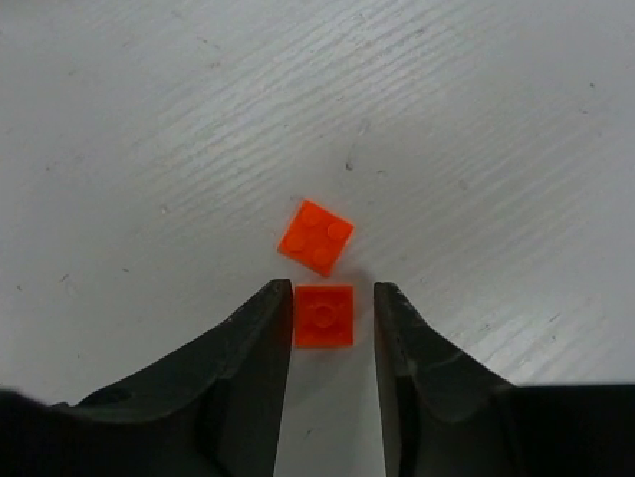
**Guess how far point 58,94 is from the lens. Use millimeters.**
158 millimeters

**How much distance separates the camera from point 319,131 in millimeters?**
160 millimeters

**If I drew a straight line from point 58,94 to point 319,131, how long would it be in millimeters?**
72 millimeters

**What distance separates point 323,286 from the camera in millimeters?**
153 millimeters

